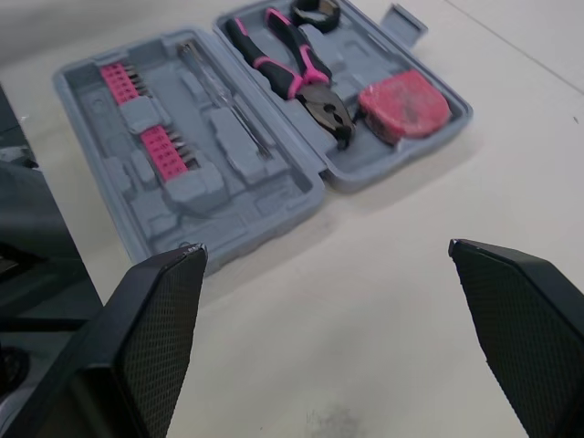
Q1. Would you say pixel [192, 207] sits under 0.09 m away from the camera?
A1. No.

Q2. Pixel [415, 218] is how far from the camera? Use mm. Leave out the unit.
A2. 236

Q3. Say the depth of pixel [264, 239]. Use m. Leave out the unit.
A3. 0.214

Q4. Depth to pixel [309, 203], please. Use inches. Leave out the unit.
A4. 8.5

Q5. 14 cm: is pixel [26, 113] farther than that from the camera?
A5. Yes.

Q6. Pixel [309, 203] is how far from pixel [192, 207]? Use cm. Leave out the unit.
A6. 7.2

